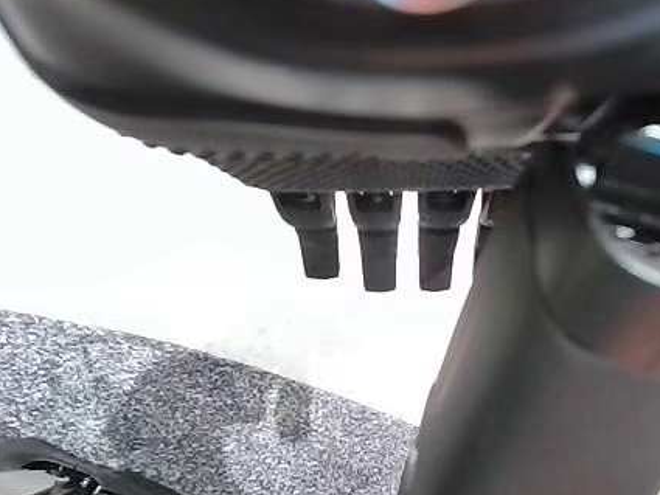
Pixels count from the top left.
If I'm looking through this camera, how far away is the spot at <562, 394>, in inches? Leave out the unit.
Answer:
2.0
distance camera the spot at <350, 325>
Report lengths in inches. Leave out the unit.
Answer:
21.9
Which is further off, the spot at <455, 163> or the spot at <398, 320>?
Answer:
spot at <398, 320>
The spot at <284, 388> — depth, in inches? Leave out the unit.
Answer:
20.2
Give me the direct distance from the spot at <455, 163> to the spot at <19, 396>. Report lengths in inches. Leave out the unit.
Answer:
20.2
What is the depth value of the spot at <454, 494>, in inches? Leave out the unit.
Answer:
2.6
